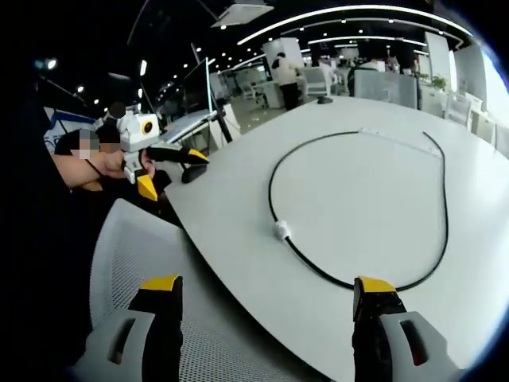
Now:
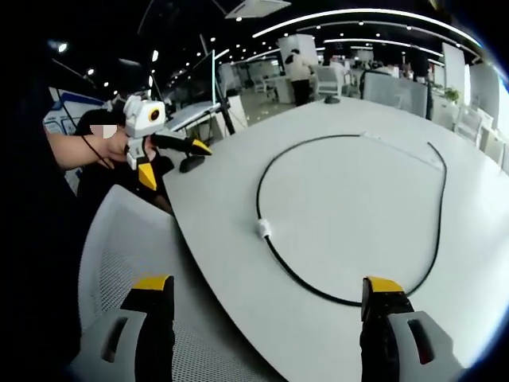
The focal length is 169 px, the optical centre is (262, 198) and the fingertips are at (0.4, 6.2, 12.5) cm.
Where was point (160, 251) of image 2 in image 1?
[169, 257]
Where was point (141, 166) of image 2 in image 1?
[140, 178]
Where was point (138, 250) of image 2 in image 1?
[147, 257]
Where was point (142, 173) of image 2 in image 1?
[142, 185]
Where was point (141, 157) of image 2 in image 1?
[139, 170]
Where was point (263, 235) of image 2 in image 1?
[283, 236]
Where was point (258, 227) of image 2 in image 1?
[277, 229]
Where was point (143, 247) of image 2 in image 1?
[152, 254]
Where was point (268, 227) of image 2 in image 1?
[287, 228]
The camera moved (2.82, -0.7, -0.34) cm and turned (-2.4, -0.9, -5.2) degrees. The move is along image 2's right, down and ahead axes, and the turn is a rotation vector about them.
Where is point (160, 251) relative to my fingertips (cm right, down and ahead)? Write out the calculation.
Same point in image 1: (169, 257)
Lens distortion: too large to triangulate
Estimated depth ≈ 26.9 cm
Right of the camera ≈ -19.5 cm
Down from the camera ≈ 10.1 cm
Offset = (right, down, depth) - fingertips = (-19.5, 10.1, 26.9) - (0.4, 6.2, 12.5) = (-19.9, 3.9, 14.4) cm
Would closing now pinch that exact spot? no
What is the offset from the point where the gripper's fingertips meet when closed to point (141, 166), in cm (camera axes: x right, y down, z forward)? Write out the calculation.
Same point in image 1: (140, 178)
Lens distortion: too large to triangulate
Estimated depth ≈ 20.7 cm
Right of the camera ≈ -18.4 cm
Down from the camera ≈ -4.8 cm
Offset = (right, down, depth) - fingertips = (-18.4, -4.8, 20.7) - (0.4, 6.2, 12.5) = (-18.8, -11.0, 8.2) cm
Would closing now pinch that exact spot? no
